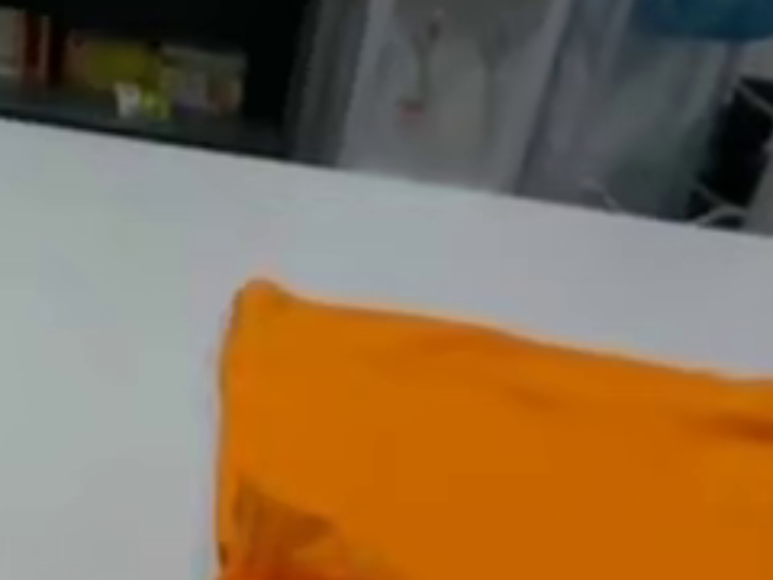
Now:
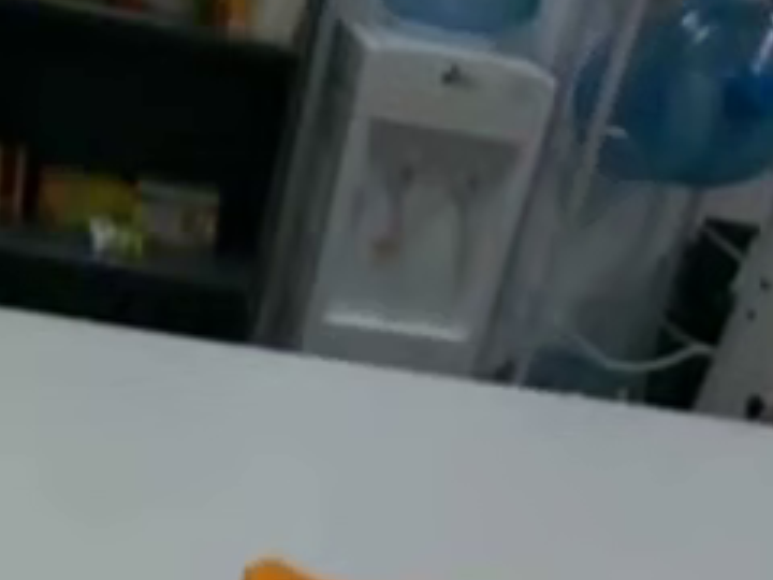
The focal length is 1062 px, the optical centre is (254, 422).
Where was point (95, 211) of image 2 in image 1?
[120, 77]
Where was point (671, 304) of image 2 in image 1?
[704, 166]
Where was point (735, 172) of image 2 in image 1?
out of view
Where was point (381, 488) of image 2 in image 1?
[391, 278]
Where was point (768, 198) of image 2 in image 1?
out of view
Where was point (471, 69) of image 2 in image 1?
out of view
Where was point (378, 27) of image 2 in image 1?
out of view
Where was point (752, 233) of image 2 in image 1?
out of view
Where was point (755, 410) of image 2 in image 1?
out of view
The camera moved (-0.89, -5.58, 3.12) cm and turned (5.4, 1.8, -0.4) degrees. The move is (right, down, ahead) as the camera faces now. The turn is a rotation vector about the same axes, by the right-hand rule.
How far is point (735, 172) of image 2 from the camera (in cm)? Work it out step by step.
In image 1: out of view, so can't triangulate
Depth ≈ 160.1 cm
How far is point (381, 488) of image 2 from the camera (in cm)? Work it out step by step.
In image 1: (391, 278)
Lens distortion: small
Corrected for the turn = (391, 278) rotated by (-5.4, -1.8, 0.4) degrees = (357, 380)
Shift in y = 380 − 488 = -108 px
Pixels from centre = 380 − 422 = -42 px
Depth = (focal length × move down − pixels from centre × move ahead) ÷ shift = (1062 × (-5.58) − (-42) × 3.12) ÷ (-108) = (-5925.96 − (-131.04)) ÷ (-108) = -5794.92 ÷ (-108) = 53.7 cm
